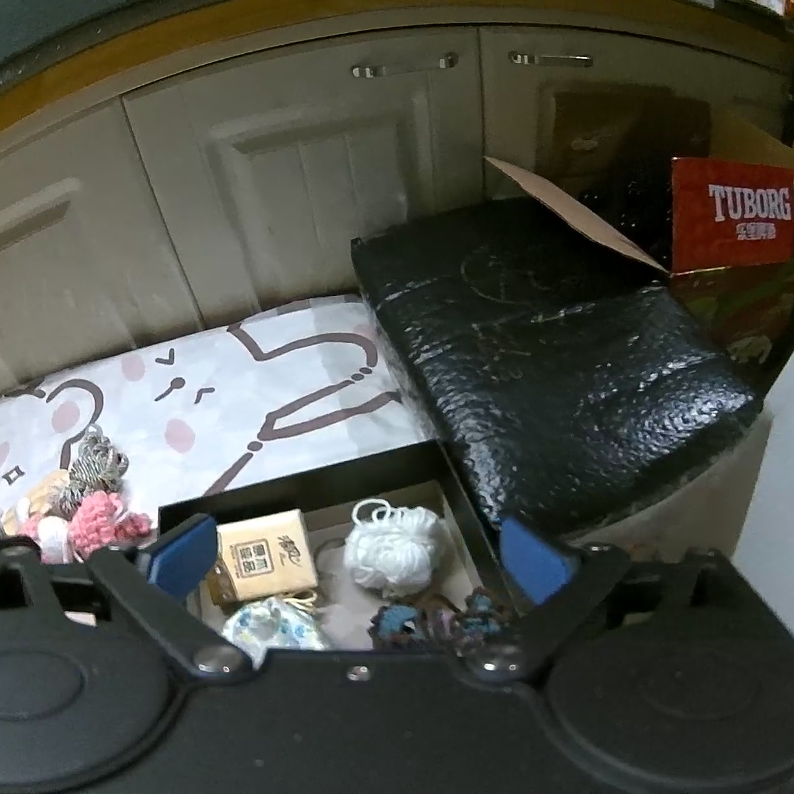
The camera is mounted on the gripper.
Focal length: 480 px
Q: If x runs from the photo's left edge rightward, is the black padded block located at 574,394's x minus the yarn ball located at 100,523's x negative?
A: no
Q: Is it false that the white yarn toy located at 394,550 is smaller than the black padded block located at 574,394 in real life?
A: no
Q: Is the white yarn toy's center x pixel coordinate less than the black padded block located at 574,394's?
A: yes
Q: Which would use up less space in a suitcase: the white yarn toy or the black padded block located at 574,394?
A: the white yarn toy
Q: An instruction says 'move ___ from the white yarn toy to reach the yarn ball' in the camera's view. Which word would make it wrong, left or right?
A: right
